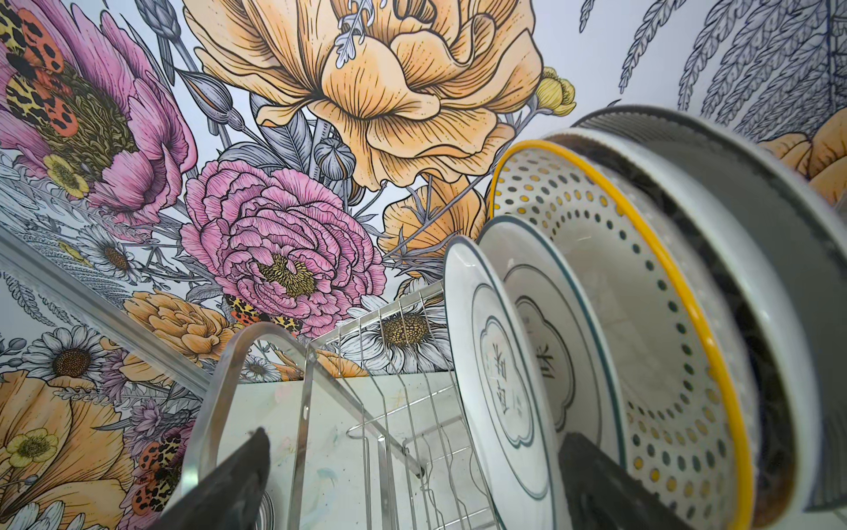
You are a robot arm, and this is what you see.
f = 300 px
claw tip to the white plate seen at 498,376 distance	109 millimeters
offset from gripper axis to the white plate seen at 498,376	right by 55 millimeters / down by 48 millimeters
